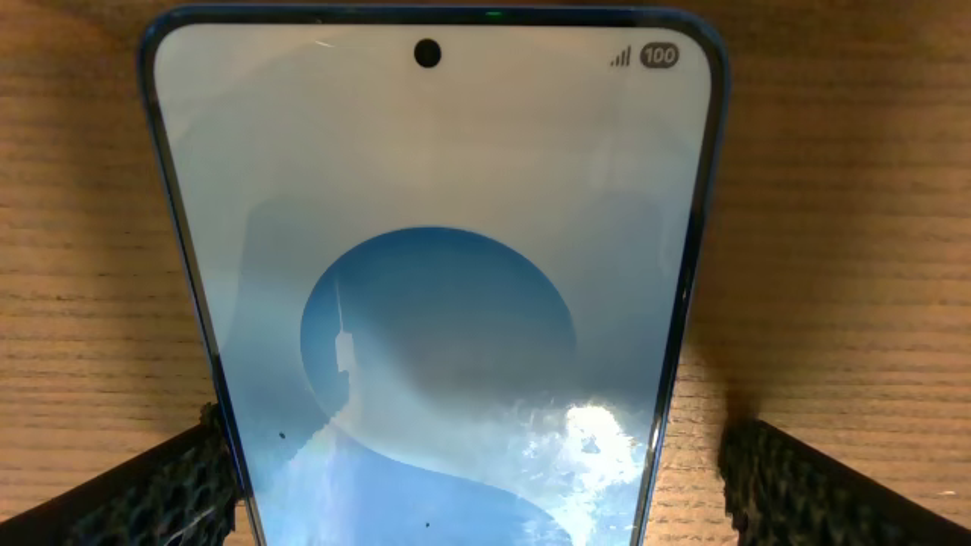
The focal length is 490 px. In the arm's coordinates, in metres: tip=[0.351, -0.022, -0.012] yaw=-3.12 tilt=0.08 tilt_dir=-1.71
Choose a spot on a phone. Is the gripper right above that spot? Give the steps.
Phone: at (436, 161)
Spot straight below the gripper: (483, 447)
Gap right in the picture ≈ -0.007 m
Gap up in the picture ≈ 0.055 m
Picture right, in the arm's axes = (cos(yaw), sin(yaw)) = (cos(-3.12), sin(-3.12)) = (-1.000, -0.022)
Picture up, in the arm's axes = (-sin(yaw), cos(yaw)) = (0.022, -1.000)
Move = gap right · picture right + gap up · picture up = -0.007 · (-1.000, -0.022) + 0.055 · (0.022, -1.000) = (0.008, -0.055) m
Target = tip + move = (0.351, -0.022) + (0.008, -0.055) = (0.359, -0.077) m
Length of the move = √(0.008² + (-0.055)²) = 0.056 m
Lined up (within 0.02 m)? 0.056 ≥ 0.02, so no
